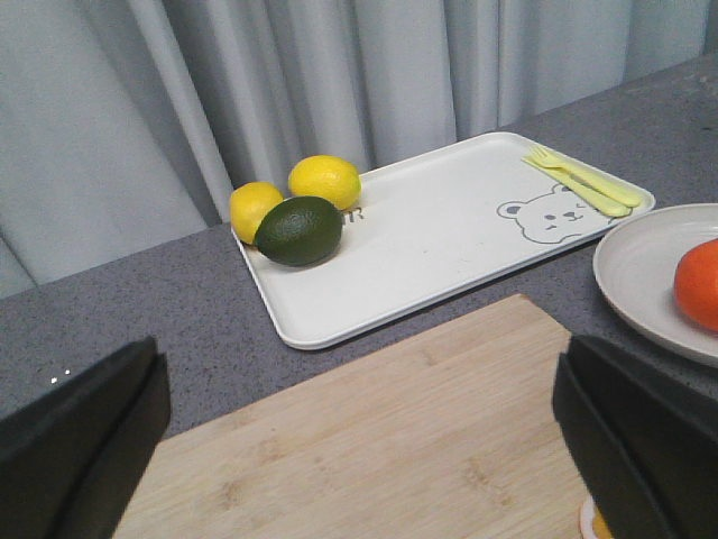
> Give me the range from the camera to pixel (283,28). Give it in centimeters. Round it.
63 cm.
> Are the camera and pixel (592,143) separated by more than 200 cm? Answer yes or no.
No.
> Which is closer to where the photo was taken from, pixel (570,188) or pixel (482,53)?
Pixel (570,188).
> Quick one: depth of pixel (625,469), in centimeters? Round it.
8 cm.
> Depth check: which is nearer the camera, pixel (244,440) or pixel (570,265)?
Pixel (244,440).
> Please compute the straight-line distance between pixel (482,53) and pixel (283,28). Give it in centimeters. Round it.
26 cm.
